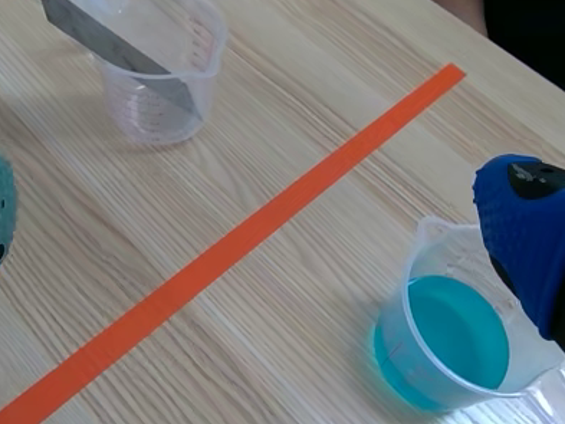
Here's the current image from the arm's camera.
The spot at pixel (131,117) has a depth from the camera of 15 in.
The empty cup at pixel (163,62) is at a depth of 18 in.
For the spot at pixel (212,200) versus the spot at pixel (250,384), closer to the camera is the spot at pixel (250,384).
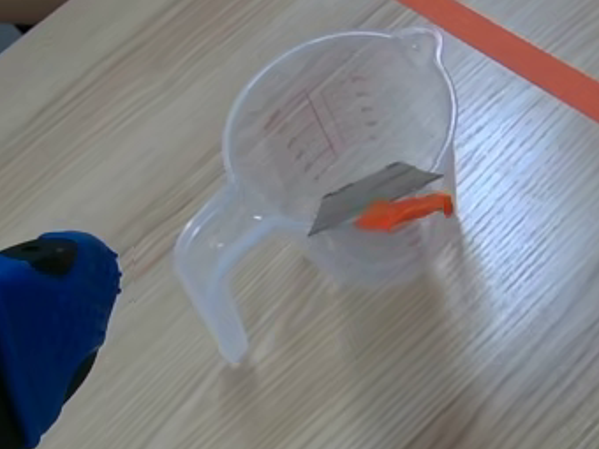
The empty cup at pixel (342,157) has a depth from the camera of 14 in.
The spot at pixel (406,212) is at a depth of 10 in.
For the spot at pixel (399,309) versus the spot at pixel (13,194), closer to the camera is the spot at pixel (399,309).
